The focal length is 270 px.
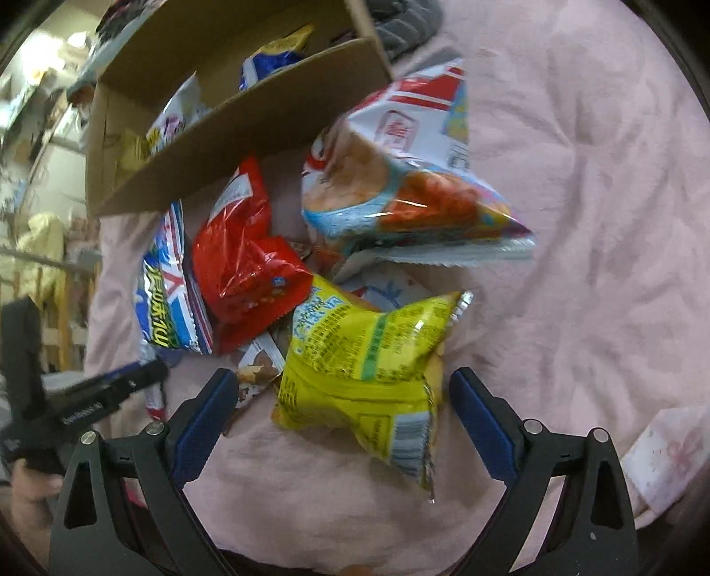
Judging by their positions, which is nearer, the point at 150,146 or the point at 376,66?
the point at 376,66

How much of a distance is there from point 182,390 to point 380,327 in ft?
0.621

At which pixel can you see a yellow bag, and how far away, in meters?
[368,349], 0.098 meters

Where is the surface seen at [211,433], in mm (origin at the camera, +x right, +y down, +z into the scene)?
(-48, 50, 81)

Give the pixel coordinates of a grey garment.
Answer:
[404,17]

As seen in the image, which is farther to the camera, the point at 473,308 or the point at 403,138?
the point at 473,308

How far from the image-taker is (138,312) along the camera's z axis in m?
0.157

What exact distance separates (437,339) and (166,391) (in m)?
0.237

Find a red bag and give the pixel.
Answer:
[244, 265]

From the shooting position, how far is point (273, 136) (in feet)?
0.503

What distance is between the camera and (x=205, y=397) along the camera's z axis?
0.085 m

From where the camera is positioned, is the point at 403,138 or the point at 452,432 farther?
the point at 452,432

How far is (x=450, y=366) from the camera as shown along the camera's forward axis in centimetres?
12.5

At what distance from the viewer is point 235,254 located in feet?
0.445

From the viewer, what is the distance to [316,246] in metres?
0.131

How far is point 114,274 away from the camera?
0.259m

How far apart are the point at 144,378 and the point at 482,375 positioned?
0.778ft

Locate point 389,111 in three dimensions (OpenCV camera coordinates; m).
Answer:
(0.017, -0.069, 0.086)

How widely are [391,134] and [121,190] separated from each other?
0.193 metres

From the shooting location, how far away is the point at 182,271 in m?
0.145

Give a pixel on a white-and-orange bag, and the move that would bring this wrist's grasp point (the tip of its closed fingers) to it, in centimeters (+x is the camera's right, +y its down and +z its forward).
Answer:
[399,177], offset (1.8, -7.7, -4.2)
